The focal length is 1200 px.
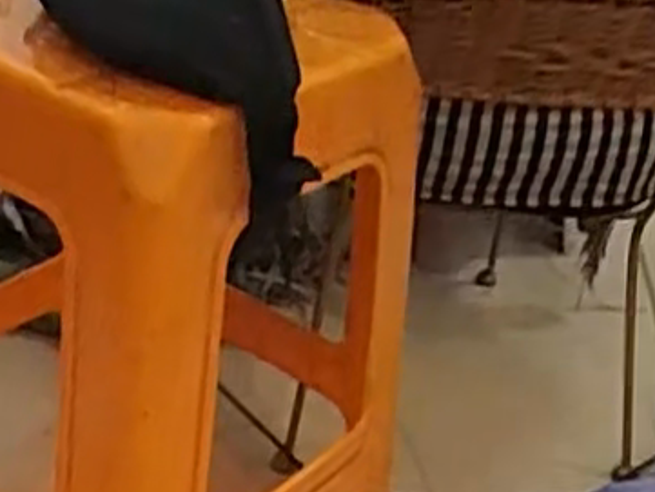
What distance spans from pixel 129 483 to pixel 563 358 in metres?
0.773

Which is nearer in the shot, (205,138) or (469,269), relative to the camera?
(205,138)

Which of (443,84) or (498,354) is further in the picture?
(498,354)

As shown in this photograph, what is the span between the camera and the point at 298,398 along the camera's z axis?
113.0cm

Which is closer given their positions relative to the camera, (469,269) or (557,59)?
(557,59)

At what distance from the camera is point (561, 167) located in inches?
41.55

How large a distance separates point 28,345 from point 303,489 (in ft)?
1.436

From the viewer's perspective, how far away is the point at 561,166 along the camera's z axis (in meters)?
1.055

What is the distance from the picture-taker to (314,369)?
111.3 cm

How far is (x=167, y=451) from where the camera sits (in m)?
0.765

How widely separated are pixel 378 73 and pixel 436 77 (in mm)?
184

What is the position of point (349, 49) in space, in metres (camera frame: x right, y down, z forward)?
(0.013, -0.133, 0.836)

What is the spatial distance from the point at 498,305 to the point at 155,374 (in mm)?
845

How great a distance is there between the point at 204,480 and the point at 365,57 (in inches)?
11.91

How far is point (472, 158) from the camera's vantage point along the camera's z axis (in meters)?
1.065

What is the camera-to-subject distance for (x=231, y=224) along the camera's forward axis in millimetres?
739

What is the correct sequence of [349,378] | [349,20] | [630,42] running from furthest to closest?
[349,378]
[630,42]
[349,20]

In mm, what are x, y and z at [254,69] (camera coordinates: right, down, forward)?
(-45, -107, 736)

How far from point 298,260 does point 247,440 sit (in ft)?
0.873

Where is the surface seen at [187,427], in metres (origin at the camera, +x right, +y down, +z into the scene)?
(-0.089, 0.116, 0.760)

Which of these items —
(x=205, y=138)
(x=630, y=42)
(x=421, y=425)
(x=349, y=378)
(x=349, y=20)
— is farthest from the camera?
(x=421, y=425)

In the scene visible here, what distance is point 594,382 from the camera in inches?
52.30

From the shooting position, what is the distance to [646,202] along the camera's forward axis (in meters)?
1.139
